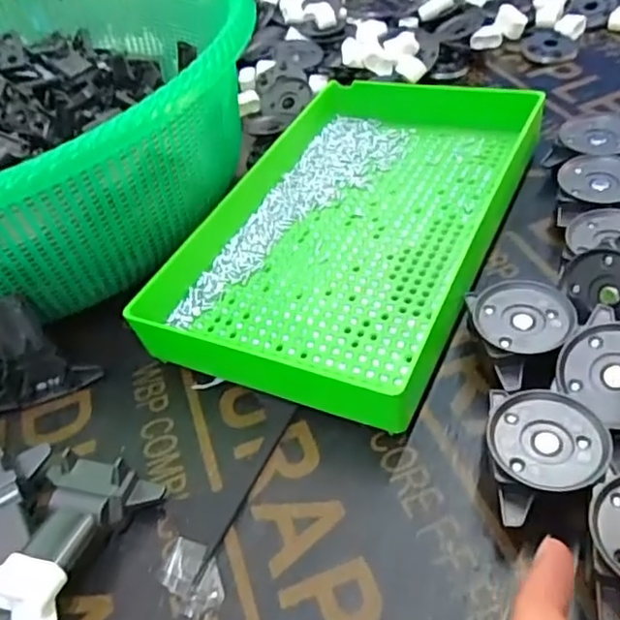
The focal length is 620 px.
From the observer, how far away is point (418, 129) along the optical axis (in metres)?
0.424

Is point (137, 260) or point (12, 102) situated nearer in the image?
point (137, 260)

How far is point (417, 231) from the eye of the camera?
1.155 ft

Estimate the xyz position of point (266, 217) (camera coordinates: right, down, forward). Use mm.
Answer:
(-26, -56, 377)

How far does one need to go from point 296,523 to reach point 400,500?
4.4 centimetres

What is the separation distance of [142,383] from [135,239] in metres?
0.075

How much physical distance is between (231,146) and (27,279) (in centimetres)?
13.6

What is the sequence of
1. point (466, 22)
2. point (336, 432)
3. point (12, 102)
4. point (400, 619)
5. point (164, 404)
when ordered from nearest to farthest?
point (400, 619) < point (336, 432) < point (164, 404) < point (12, 102) < point (466, 22)

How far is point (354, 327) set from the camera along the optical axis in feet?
1.014

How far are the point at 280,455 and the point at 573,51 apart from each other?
1.326ft

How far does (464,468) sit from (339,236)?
15.4 centimetres

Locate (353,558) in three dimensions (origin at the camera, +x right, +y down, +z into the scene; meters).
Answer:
(0.017, 0.096, 0.242)

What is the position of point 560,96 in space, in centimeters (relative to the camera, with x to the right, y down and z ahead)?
(18.0, -15.4, 45.0)

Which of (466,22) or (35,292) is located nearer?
(35,292)

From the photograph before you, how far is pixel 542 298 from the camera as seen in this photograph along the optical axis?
28.4 centimetres

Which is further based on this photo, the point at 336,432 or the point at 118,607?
the point at 336,432

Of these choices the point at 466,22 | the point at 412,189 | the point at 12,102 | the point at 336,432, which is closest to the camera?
the point at 336,432

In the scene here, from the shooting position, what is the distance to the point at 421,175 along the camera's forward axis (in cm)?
38.8

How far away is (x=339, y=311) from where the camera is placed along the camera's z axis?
1.045 feet

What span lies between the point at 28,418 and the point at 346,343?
167mm

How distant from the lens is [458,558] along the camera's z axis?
23.5cm

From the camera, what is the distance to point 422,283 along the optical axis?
322 mm

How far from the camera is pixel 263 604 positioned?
0.236 metres
